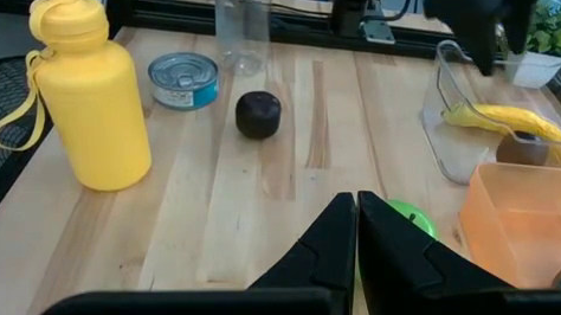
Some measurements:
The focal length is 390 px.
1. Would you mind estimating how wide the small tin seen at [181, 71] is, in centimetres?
about 7.5 cm
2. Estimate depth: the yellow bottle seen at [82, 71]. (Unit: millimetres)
about 294 mm
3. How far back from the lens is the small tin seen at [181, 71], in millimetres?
about 489 mm
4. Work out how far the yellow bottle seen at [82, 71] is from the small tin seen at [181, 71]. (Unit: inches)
about 7.8 in
